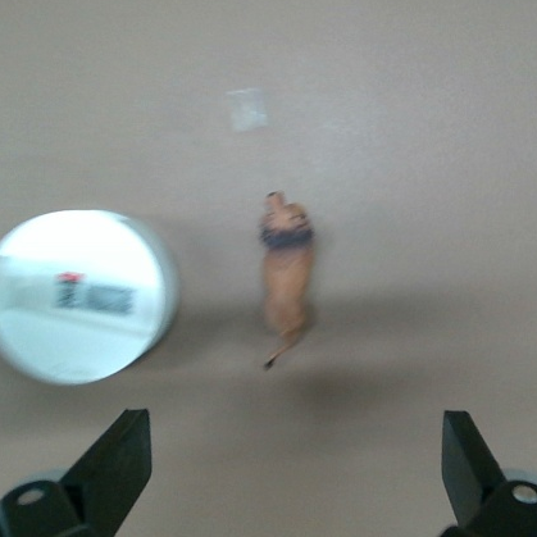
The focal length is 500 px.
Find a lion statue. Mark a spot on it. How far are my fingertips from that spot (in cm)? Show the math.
Where the fingertips would meet: pixel (298, 422), depth ≈ 16.4 cm
Lion statue: pixel (286, 274), depth ≈ 31.6 cm
Forward = object depth - fingertip depth = 31.6 - 16.4 = 15.2 cm
Right of the fingertips ≈ -1.7 cm
Down from the fingertips ≈ -3.7 cm
Straight-line distance = √(forward² + right² + down²) = √(15.2² + (-1.7)² + (-3.7)²) = 15.7 cm
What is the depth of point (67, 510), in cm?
10.1
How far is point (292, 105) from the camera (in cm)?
36.5
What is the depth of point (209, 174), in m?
0.364
